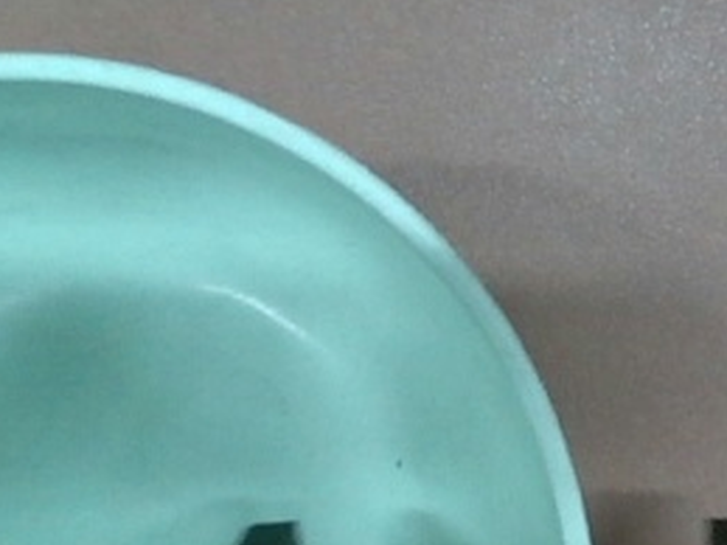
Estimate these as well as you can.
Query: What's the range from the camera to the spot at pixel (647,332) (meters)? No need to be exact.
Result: around 0.17 m
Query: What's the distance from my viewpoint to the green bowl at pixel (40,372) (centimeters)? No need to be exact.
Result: around 18 cm
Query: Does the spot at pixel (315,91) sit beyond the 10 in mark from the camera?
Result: no
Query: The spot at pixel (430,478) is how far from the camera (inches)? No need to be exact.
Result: around 7 in
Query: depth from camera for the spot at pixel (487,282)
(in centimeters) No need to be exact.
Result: around 18 cm
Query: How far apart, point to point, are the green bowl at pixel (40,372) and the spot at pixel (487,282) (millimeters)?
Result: around 69 mm
